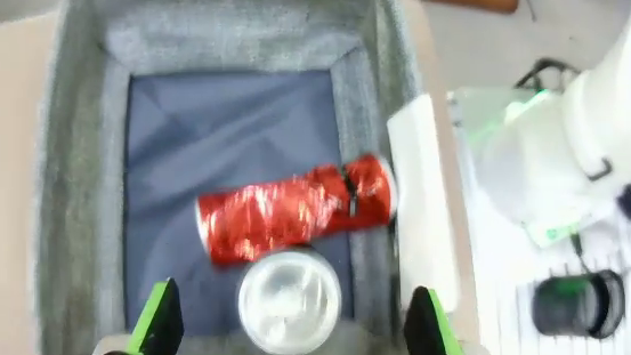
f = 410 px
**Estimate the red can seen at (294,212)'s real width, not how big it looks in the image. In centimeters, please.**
Looks like 4.2 cm.

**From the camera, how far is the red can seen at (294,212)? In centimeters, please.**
25.3 cm from the camera.

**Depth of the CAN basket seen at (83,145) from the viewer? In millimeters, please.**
Depth: 270 mm.

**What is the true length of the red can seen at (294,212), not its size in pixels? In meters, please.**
0.125 m, roughly.

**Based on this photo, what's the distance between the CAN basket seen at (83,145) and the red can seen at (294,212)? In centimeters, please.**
That's roughly 15.3 cm.

